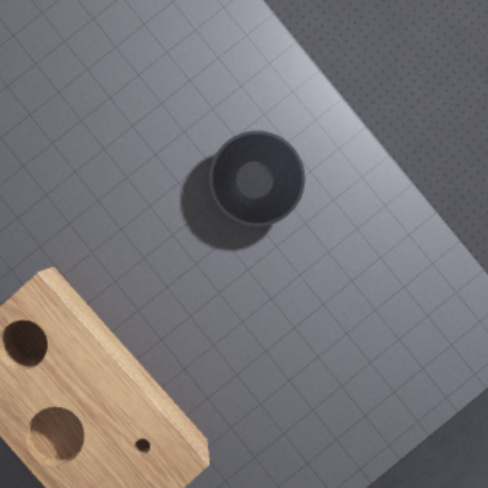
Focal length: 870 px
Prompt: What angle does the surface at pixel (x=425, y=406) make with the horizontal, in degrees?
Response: 0°

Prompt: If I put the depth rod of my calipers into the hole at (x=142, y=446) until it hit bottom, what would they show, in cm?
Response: 1.6cm

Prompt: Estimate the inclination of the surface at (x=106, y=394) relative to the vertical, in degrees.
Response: 90°

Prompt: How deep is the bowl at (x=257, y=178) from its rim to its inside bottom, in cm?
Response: 2.5cm

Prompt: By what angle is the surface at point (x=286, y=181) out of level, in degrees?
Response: 49°

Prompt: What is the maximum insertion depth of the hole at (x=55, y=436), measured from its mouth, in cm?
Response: 1.9cm

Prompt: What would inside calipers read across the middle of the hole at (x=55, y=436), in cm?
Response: 4.5cm

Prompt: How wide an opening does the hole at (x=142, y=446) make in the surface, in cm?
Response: 1.2cm

